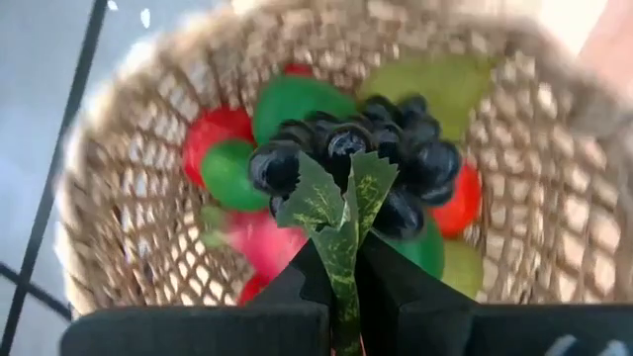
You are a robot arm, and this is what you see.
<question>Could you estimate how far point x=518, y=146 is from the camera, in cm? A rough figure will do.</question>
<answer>23</answer>
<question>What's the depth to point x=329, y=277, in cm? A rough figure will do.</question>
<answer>7</answer>
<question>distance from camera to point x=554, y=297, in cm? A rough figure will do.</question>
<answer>22</answer>
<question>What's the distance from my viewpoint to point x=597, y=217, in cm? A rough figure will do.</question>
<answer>18</answer>
